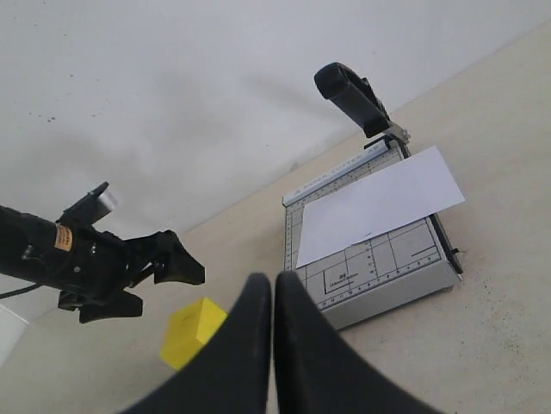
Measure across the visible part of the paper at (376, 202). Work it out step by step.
Actual size ~ 18.6 cm
Edge pixels: (301, 234), (450, 173)
Size in the image = sqrt((450 - 301)**2 + (234 - 173)**2) = 161 px
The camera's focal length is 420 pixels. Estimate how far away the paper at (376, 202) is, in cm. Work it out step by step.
Distance = focal length * actual size / size in the image = 420 * 18.6 / 161 = 48.5 cm
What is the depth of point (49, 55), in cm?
65.1
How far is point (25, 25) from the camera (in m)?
0.625
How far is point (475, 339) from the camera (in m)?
0.345
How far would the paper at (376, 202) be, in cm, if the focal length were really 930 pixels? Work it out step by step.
Distance = focal length * actual size / size in the image = 930 * 18.6 / 161 = 107.4 cm
